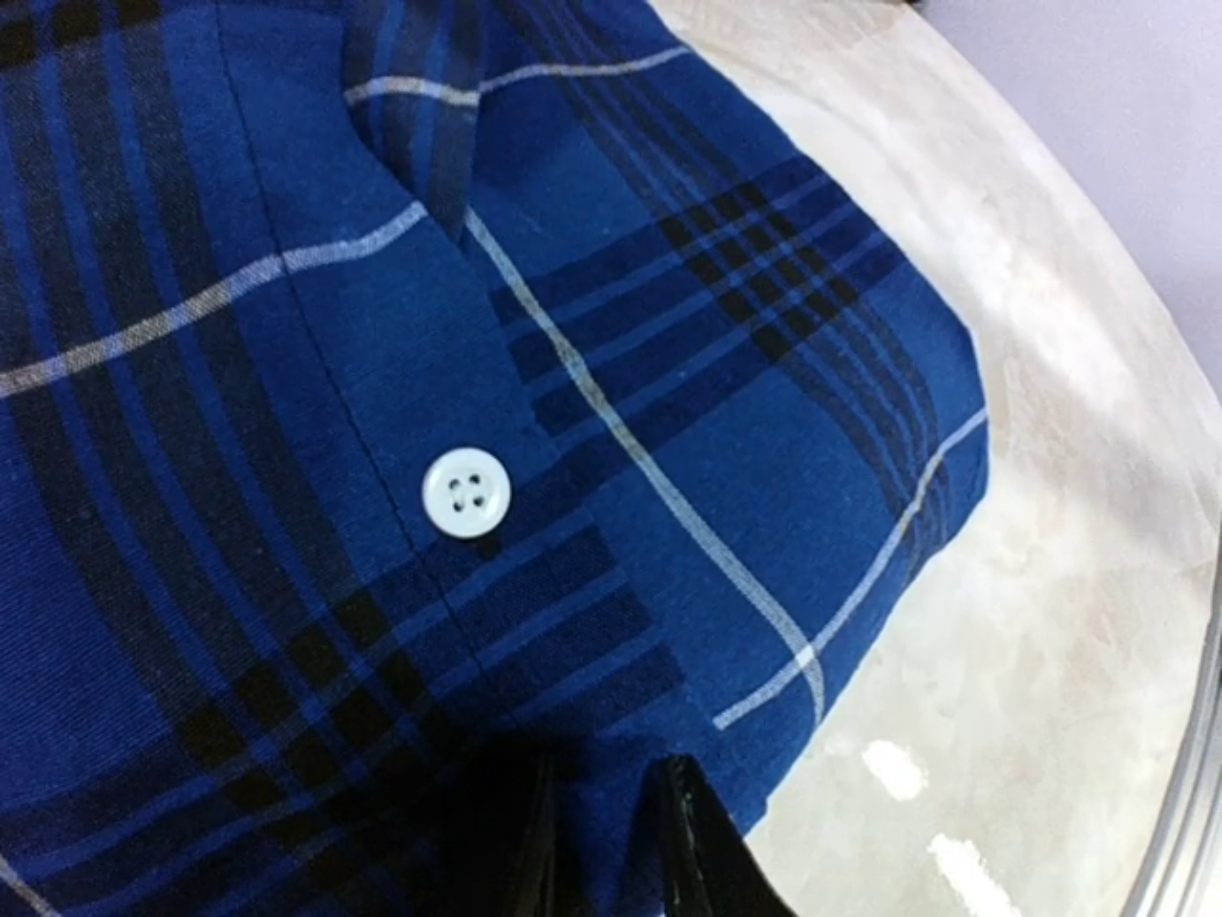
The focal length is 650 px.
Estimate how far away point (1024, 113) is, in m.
0.431
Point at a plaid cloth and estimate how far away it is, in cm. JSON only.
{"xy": [325, 243], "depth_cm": 8.6}
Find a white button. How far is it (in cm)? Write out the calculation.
Position in the image: (468, 488)
Endpoints: (466, 447), (466, 537)
Apparent span = 537 - 447 = 90 px
Real span: about 1.3 cm
Distance from the camera = focal length * real span / apparent span = 650 * 1.3 / 90 = 9.4 cm
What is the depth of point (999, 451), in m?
0.201
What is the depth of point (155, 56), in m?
0.073
